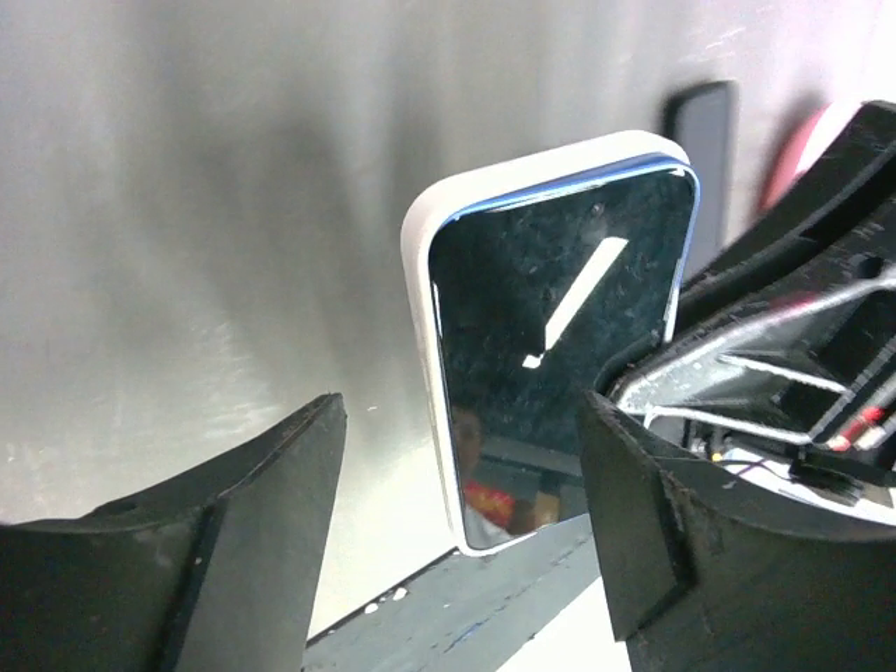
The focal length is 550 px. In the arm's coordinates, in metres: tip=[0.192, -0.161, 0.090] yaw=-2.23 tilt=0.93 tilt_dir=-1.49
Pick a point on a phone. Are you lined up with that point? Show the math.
Phone: pixel (542, 258)
Spot straight below the gripper: (458, 407)
Offset right in the image ~ 0.008 m
Offset up in the image ~ 0.042 m
Image right, in the arm's axes = (cos(yaw), sin(yaw)) = (cos(-2.23), sin(-2.23)) = (-0.612, -0.790)
Image up, in the arm's axes = (-sin(yaw), cos(yaw)) = (0.790, -0.612)
Move = offset right * image right + offset up * image up = 0.008 * (-0.612, -0.790) + 0.042 * (0.790, -0.612) = (0.028, -0.032) m
Goal = tip + move = (0.192, -0.161) + (0.028, -0.032) = (0.220, -0.193) m
Distance to move = sqrt(0.028**2 + (-0.032)**2) = 0.043 m
Lined up (within 0.02 m)? 0.043 >= 0.02, so no
